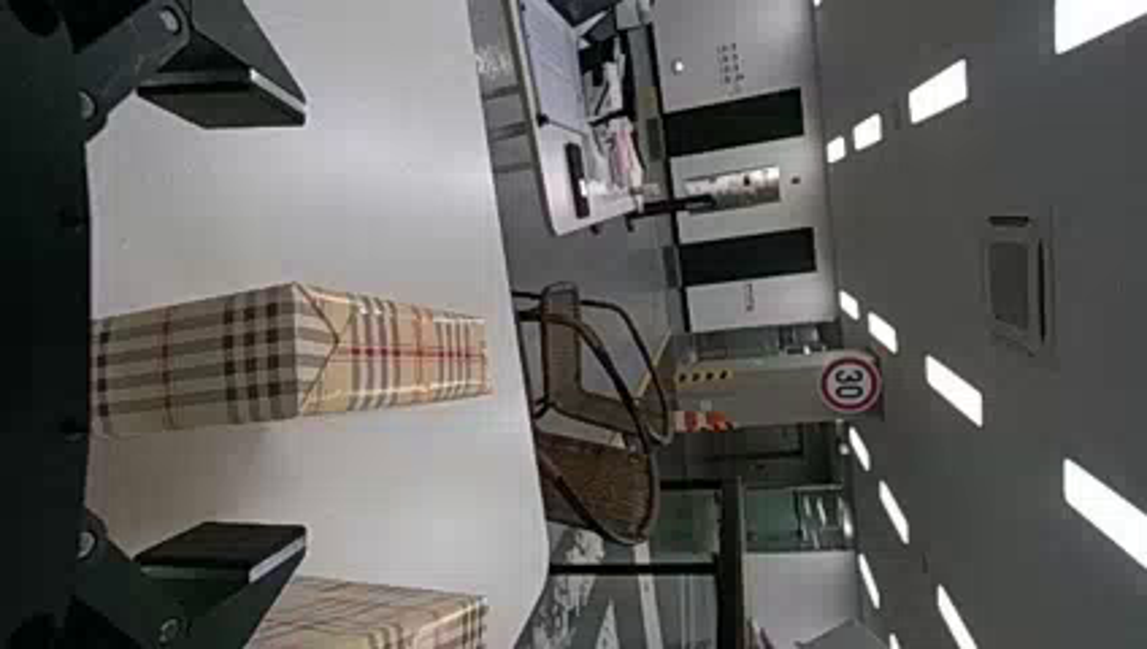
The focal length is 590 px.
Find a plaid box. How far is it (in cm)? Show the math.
Position in the image: (223, 358)
Edges: (278, 284), (293, 418)
Apparent span = √((293 - 278)² + (418 - 284)²) = 135 px
True span ≈ 3.1 cm
Depth = focal length × true span / apparent span = 590 × 3.1 / 135 = 13.5 cm
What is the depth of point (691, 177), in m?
9.612
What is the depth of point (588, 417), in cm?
188.6
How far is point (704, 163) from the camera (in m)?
9.476
